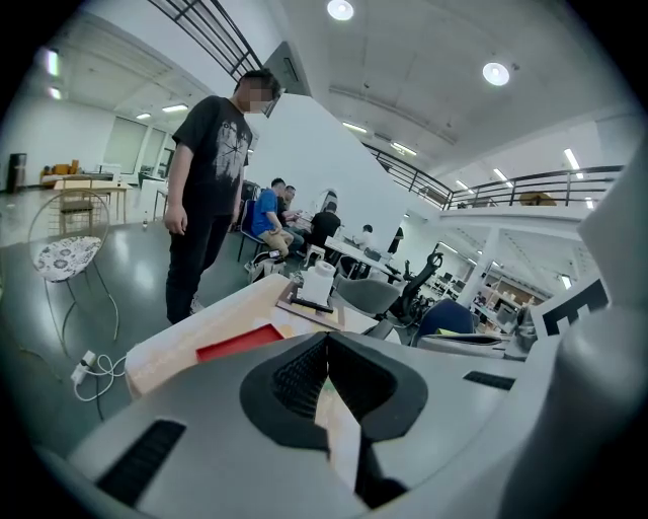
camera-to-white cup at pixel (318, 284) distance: 0.50 m
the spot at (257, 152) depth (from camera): 2.97 m
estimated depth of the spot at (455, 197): 3.93 m
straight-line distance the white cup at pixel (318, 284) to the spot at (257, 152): 3.85 m
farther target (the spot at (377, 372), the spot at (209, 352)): the spot at (209, 352)
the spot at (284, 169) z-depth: 3.06 m
